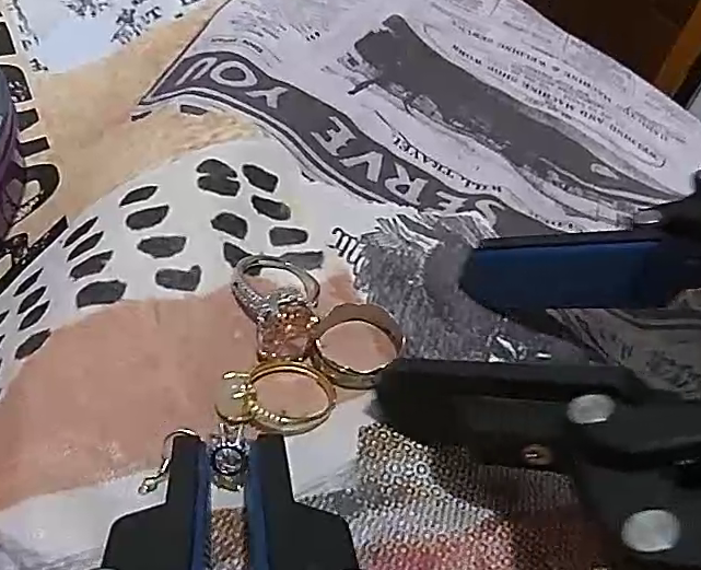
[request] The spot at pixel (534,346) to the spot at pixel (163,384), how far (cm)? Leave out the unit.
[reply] 8.9
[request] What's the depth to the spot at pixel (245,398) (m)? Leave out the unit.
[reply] 0.135
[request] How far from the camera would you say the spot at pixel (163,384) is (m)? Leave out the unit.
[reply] 0.133
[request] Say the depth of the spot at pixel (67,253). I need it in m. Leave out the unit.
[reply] 0.163
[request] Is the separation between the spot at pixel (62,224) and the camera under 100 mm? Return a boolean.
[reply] False
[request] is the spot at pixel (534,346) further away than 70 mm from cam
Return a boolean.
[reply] True
